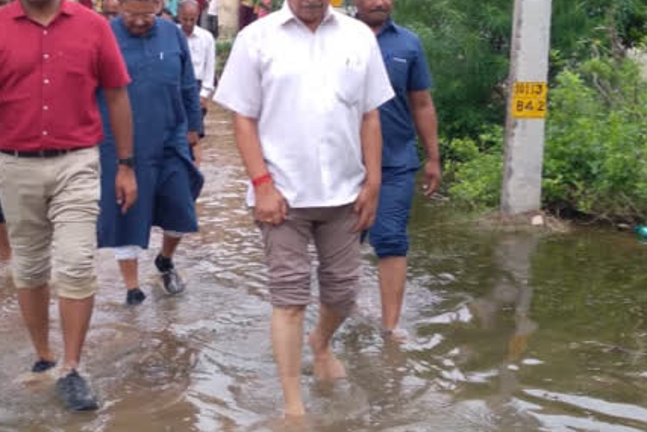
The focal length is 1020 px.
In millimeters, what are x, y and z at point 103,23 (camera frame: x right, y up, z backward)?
(-1005, 881, -4550)

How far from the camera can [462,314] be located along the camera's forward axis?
5.96m

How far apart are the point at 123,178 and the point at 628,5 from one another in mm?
6593

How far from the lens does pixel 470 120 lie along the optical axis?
10.1 metres

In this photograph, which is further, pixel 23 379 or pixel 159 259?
pixel 159 259

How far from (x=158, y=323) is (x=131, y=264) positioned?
0.52 meters

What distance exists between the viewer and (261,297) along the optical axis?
6.27 m

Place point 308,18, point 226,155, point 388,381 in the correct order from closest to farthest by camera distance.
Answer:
point 308,18 < point 388,381 < point 226,155

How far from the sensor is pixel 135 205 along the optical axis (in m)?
5.85

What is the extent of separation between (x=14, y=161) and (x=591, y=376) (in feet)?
9.42

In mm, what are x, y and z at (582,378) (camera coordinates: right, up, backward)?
(1208, -757, -4965)

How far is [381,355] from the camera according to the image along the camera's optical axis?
5.26m

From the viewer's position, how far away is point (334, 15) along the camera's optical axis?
4246mm

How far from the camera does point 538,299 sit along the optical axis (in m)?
6.27

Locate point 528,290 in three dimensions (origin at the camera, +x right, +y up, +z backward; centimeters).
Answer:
(126, -45, -647)

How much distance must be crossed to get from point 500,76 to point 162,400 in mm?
6163

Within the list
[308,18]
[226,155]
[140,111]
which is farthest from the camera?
[226,155]

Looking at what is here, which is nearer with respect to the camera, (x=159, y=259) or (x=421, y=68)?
(x=421, y=68)

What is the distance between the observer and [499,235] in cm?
788

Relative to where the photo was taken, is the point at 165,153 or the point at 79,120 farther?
the point at 165,153

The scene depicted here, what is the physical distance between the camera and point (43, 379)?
472 cm

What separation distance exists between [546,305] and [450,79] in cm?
429

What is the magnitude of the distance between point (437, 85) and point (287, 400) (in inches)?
244
